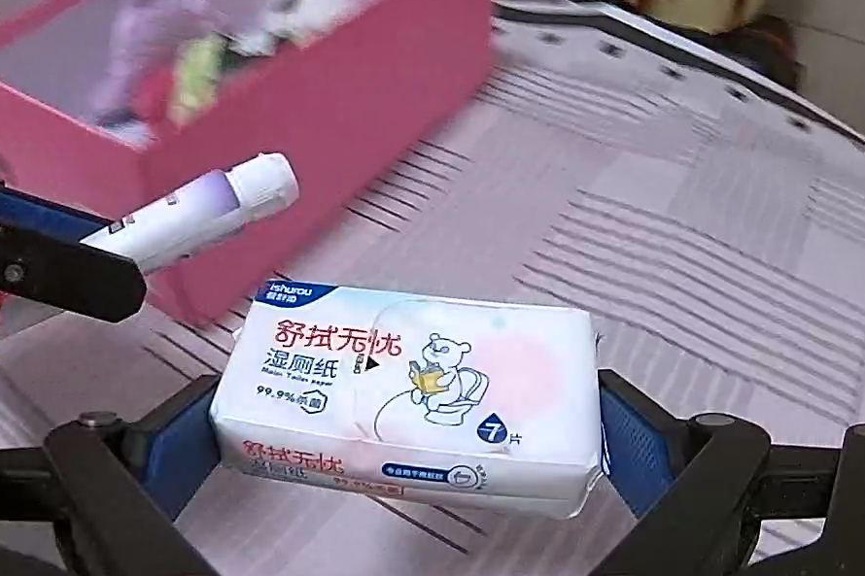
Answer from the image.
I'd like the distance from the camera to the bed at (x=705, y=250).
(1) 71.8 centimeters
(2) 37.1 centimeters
2

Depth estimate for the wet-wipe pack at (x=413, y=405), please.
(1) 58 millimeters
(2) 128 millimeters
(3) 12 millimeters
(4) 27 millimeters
2

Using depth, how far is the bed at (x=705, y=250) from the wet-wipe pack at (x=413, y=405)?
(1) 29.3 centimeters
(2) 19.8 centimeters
1

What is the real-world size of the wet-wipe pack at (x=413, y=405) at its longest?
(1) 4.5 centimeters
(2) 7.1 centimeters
2

